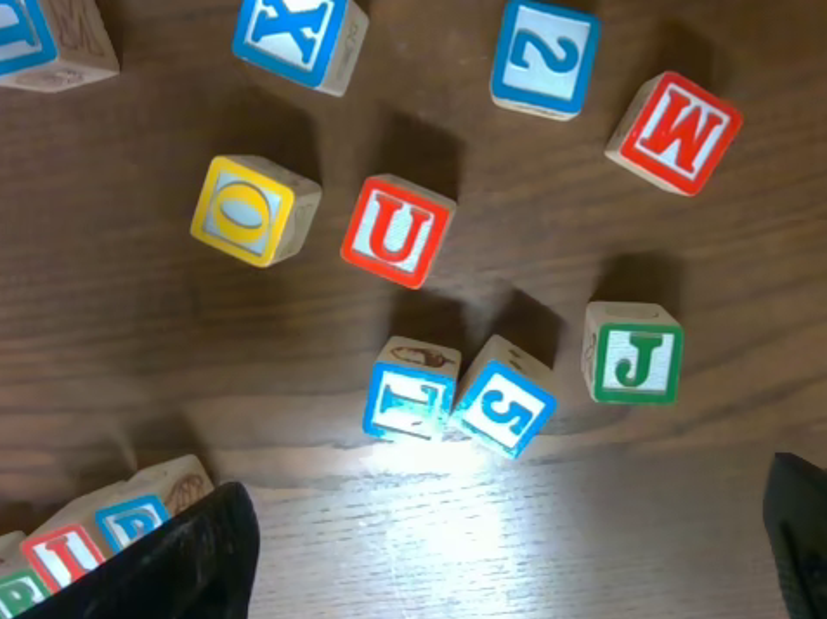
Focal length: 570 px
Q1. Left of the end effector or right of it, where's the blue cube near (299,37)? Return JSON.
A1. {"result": "left"}

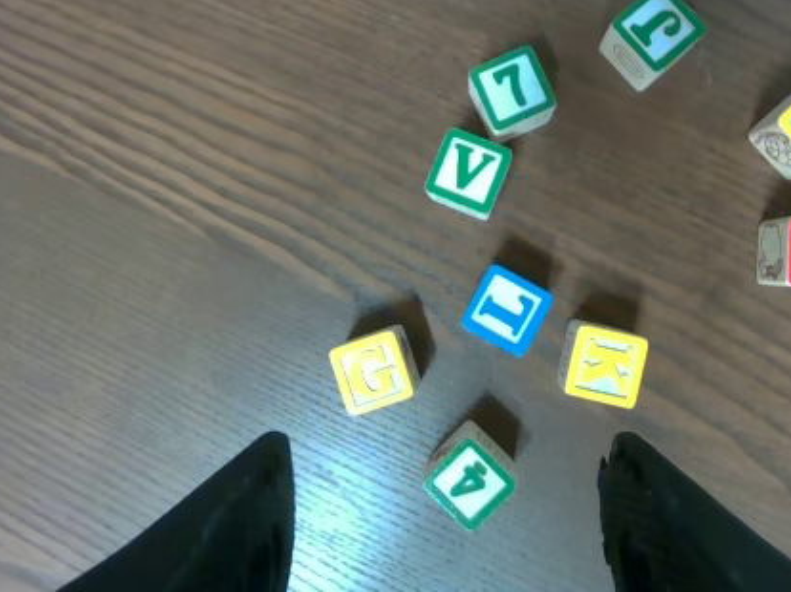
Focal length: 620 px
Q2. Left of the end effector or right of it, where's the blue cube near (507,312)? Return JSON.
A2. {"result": "right"}

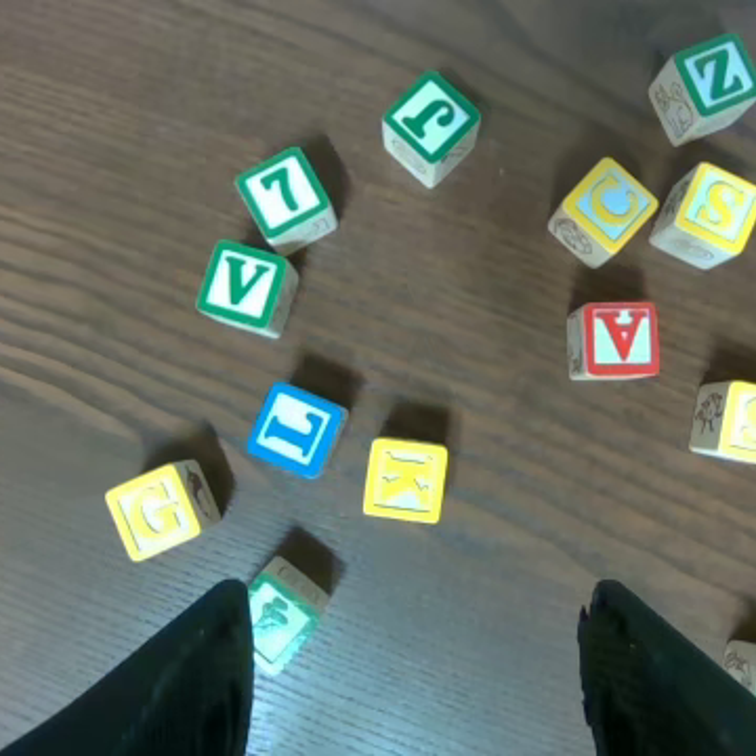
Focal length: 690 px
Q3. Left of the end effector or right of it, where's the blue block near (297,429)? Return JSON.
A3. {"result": "left"}

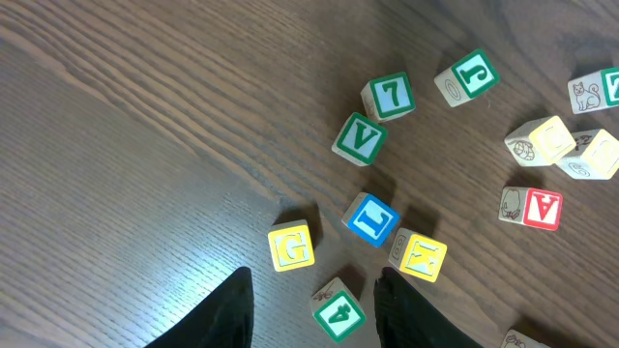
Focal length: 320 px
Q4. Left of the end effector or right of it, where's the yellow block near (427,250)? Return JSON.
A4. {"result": "right"}

